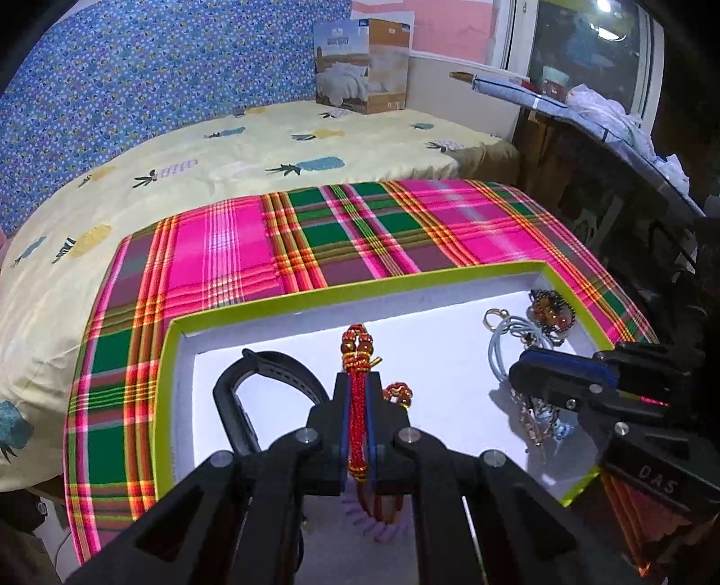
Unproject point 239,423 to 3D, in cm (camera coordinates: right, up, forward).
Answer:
(-5.4, -5.3, 11.2)

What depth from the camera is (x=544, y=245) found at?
26.7 centimetres

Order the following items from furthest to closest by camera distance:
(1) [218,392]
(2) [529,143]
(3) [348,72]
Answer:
(3) [348,72] → (2) [529,143] → (1) [218,392]

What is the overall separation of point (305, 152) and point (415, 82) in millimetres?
971

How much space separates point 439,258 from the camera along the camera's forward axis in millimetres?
232

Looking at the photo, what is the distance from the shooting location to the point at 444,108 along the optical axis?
3.411 feet

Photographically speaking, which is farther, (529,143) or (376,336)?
(529,143)

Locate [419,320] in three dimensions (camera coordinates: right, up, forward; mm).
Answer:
(42, -8, 180)

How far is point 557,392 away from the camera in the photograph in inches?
3.89

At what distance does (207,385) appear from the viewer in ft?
0.455

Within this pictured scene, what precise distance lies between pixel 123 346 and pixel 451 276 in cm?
23.7

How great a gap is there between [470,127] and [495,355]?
51.16 inches

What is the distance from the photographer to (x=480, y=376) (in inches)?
6.11

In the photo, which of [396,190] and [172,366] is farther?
[396,190]

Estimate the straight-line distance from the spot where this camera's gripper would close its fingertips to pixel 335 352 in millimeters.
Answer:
33

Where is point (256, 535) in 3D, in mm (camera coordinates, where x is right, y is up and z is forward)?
(-21, -47, 40)

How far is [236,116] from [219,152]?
0.519 m

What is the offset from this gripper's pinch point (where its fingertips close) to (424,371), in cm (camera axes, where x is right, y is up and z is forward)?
(4.0, -0.2, 2.6)

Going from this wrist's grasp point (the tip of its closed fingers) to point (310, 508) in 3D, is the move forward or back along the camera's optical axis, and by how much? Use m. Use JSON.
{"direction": "back", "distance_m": 0.028}

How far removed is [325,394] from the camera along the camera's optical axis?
0.129 metres

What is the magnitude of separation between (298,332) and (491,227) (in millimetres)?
246

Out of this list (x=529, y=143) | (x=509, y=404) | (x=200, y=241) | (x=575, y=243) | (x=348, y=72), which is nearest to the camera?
(x=509, y=404)

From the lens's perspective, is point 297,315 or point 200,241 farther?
point 200,241

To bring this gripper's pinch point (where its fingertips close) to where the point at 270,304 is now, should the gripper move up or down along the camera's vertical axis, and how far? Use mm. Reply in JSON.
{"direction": "up", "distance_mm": 37}

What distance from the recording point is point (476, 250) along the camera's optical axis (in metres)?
0.245

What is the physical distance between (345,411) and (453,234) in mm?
226

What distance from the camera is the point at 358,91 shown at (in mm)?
995
